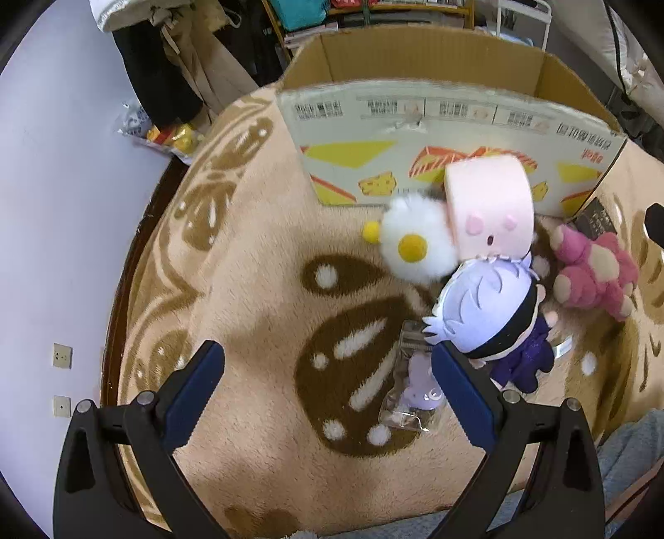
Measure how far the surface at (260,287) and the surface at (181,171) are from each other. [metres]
1.125 m.
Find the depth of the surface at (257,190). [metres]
0.245 m.
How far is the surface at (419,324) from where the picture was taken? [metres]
0.169 m.
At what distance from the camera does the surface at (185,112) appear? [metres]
0.673 m.
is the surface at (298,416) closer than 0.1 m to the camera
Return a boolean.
False
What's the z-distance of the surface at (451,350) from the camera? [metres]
0.096 m.
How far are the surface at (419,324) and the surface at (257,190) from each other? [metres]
0.196 m.
